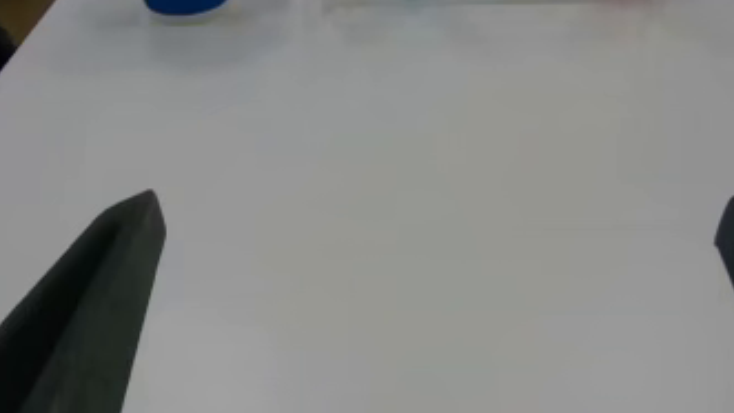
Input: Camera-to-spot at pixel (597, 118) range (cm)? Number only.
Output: 39.6
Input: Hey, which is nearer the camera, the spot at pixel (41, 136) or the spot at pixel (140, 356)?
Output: spot at pixel (140, 356)
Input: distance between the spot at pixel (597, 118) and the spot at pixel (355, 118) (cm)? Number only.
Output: 13.4
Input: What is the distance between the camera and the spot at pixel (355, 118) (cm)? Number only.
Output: 40.3
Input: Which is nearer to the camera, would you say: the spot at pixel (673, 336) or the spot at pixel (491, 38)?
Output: spot at pixel (673, 336)
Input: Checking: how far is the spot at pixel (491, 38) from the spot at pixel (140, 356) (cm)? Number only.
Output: 30.1
